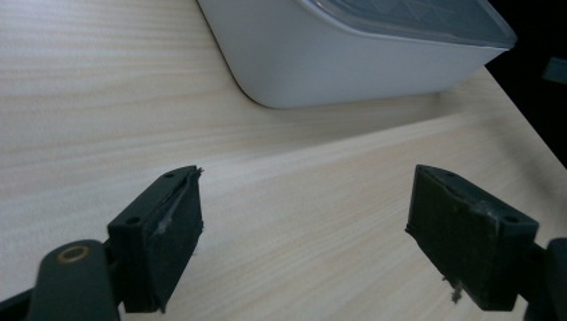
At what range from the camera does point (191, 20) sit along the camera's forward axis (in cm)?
20.8

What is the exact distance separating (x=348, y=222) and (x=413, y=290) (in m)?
0.061

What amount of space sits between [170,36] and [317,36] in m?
0.103

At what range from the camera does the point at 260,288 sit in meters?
0.140

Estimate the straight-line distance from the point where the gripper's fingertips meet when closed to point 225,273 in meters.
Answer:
0.063

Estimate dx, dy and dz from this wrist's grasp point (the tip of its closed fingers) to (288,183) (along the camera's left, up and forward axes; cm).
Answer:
(0.7, -0.7, 6.5)

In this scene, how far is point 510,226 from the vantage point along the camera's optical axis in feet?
0.202

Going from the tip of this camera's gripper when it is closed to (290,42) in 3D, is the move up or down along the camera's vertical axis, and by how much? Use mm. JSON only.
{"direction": "up", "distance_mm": 71}

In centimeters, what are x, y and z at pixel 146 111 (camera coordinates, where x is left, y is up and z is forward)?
(7.4, 2.6, 15.6)

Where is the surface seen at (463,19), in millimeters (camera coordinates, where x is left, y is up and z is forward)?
(-177, 139, 284)

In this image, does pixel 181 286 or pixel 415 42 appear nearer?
pixel 181 286

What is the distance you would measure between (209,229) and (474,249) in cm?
11.1

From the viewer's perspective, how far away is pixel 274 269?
14.8 centimetres

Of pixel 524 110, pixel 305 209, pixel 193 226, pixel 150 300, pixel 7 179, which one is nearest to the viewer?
pixel 150 300

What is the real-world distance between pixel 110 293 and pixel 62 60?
0.480ft

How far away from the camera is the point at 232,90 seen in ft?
0.637

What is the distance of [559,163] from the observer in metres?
0.458

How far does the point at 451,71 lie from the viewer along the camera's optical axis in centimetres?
27.8

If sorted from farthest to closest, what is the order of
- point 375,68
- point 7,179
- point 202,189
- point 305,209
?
point 375,68 → point 305,209 → point 202,189 → point 7,179

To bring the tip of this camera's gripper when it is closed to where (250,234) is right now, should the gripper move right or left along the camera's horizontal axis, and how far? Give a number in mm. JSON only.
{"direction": "left", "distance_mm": 27}

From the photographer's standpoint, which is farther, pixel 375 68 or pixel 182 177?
pixel 375 68

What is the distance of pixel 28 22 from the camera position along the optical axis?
14.9cm

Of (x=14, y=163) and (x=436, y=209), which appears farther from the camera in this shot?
(x=14, y=163)

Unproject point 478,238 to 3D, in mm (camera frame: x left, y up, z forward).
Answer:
(-46, -18, 68)

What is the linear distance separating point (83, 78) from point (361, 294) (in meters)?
0.191

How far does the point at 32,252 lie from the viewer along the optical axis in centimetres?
10.6
